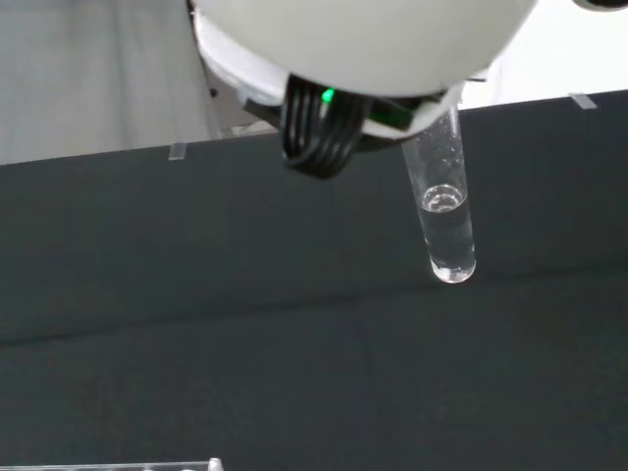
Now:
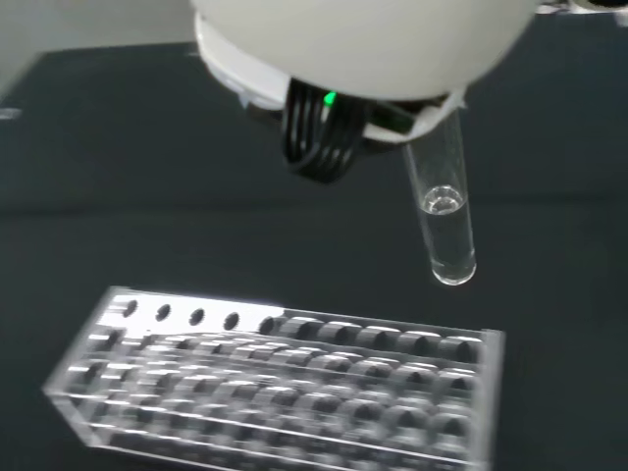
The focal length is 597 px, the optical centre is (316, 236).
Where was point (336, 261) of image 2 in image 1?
[98, 393]
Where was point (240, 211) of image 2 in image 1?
[2, 350]
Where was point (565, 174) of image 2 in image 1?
[321, 276]
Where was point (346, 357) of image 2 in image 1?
out of view
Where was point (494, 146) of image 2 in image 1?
[261, 255]
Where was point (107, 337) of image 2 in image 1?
out of view
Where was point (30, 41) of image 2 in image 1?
out of view
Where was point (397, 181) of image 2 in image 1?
[169, 298]
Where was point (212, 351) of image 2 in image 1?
out of view
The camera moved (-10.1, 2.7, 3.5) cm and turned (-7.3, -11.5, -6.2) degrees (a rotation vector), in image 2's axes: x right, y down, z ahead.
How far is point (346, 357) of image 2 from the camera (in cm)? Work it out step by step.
Match in image 1: out of view, so can't triangulate
Estimated depth ≈ 42.4 cm
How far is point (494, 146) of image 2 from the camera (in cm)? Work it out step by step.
Match in image 1: (261, 255)
Lens distortion: small
Corrected for the turn = (261, 255) rotated by (7.3, 11.5, 6.2) degrees = (384, 179)
Disparity in x = 384 − 494 = -110 px
Pixels from centre = 384 − 316 = 68 px
Depth = (focal length × move right − pixels from centre × move ahead) / disparity = (597 × (-10.1) − 68 × 3.5) / (-110) = (-6029.7 − 238) / (-110) = -6267.7 / (-110) = 57.0 cm
